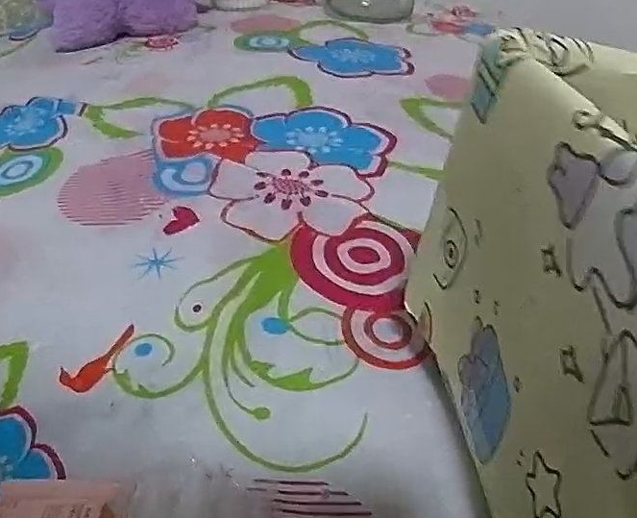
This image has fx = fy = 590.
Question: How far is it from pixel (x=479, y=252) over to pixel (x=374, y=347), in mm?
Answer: They're about 62 millimeters apart.

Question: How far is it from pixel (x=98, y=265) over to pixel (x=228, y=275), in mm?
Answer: They're about 50 millimeters apart.

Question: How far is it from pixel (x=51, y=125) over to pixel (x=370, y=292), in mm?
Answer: They're about 226 millimeters apart.

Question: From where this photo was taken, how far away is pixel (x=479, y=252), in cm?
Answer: Close to 13.2 centimeters.

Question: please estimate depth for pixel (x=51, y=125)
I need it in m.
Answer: 0.320 meters, roughly.

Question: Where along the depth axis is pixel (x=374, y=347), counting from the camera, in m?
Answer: That's 0.183 meters.

